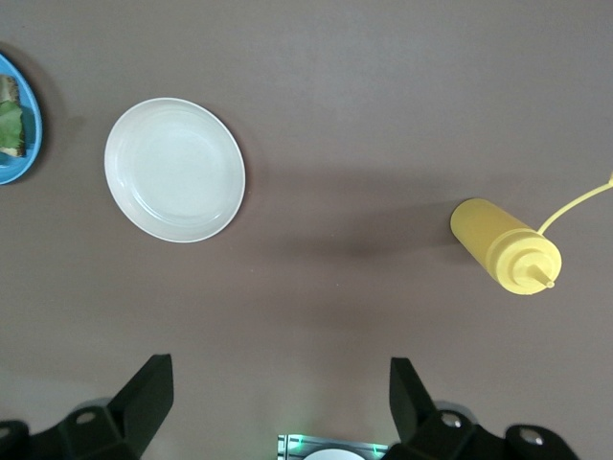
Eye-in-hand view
viewer distance to the spot at (169, 342): 62 centimeters
estimated 3D distance, the spot at (169, 342) to the spot at (489, 263): 51 centimeters
far object the spot at (489, 263) vs the spot at (65, 389): the spot at (65, 389)
the spot at (367, 397) z distance from camera: 62 centimeters
camera depth of the spot at (169, 239): 54 centimeters
measured depth of the spot at (233, 251): 56 centimeters
depth reading for the spot at (329, 95): 48 centimeters
direct distance the spot at (233, 251)–the spot at (367, 397): 33 centimeters
